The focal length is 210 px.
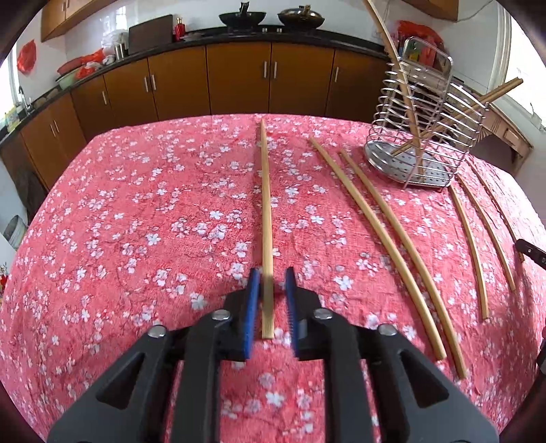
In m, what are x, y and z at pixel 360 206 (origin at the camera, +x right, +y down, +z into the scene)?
(0.074, -0.013, 0.168)

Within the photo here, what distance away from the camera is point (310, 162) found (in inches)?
8.16

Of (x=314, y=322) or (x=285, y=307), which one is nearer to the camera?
(x=314, y=322)

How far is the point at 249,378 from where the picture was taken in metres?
0.087

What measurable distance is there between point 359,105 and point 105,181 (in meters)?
1.429

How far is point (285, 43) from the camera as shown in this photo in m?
0.841

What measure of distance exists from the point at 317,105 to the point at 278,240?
4.240 feet

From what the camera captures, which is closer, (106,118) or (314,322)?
(314,322)

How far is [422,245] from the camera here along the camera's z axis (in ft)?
0.482

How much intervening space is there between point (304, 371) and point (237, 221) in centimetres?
11.1

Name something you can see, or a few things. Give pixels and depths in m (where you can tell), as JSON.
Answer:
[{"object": "wire utensil holder", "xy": [423, 136]}, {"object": "bamboo chopstick", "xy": [265, 204], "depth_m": 0.163}, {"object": "table", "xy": [102, 239], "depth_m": 0.134}]

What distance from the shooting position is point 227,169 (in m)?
0.194

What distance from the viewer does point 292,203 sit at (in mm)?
169

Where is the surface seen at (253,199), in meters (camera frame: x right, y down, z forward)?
(-0.015, -0.018, 0.169)

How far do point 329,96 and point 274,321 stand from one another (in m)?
1.349

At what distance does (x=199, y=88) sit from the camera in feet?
3.305

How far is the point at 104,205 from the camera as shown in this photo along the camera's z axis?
6.20 inches

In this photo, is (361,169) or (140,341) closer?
(140,341)
